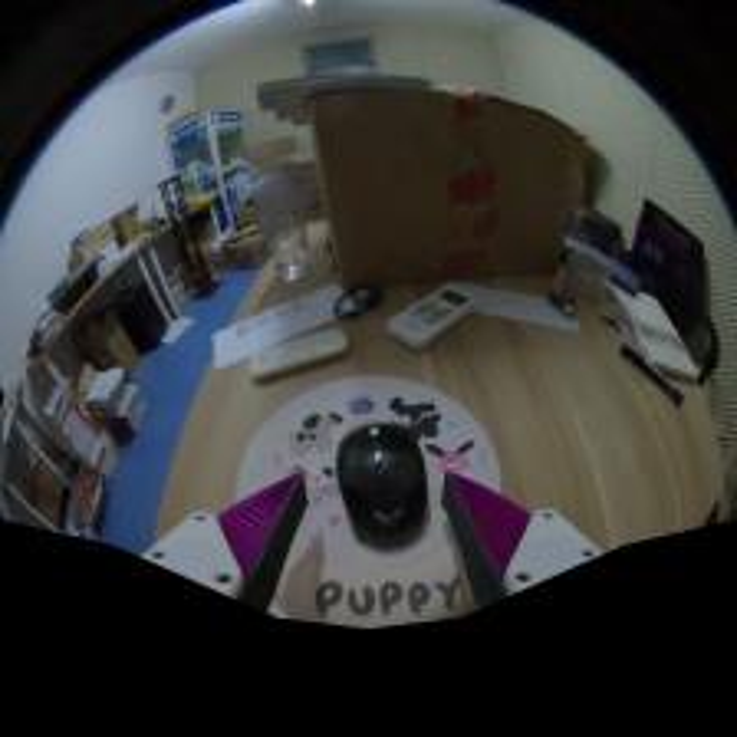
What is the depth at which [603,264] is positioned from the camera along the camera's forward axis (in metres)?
0.419

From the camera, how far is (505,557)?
71 millimetres

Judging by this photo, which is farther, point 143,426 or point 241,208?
point 241,208

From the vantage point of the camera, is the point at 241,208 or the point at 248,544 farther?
the point at 241,208

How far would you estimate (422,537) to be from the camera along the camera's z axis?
0.182 m

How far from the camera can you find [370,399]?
28.3 centimetres

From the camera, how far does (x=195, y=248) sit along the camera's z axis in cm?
196.5

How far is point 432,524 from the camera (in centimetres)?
18.9

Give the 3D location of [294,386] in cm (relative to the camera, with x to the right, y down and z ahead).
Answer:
(-8.3, 2.1, 31.3)

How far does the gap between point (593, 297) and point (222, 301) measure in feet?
7.570

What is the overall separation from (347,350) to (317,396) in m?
0.077

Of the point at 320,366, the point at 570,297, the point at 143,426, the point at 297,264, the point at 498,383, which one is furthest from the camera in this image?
the point at 143,426

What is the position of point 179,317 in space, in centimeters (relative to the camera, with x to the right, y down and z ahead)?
(-154.4, -40.9, 194.6)

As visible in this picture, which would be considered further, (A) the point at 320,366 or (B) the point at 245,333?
(B) the point at 245,333

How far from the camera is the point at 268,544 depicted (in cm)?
8.7

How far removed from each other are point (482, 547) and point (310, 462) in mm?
184

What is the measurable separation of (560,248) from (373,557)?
1.820ft

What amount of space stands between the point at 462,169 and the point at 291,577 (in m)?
0.478

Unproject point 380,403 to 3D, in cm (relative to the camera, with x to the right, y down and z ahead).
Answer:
(1.1, 3.4, 27.9)

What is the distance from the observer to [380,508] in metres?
0.167

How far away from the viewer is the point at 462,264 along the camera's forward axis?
0.418 meters

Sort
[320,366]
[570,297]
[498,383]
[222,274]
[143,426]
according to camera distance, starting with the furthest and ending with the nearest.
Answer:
[222,274]
[143,426]
[570,297]
[320,366]
[498,383]

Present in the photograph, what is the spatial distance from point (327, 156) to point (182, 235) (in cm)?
233.9
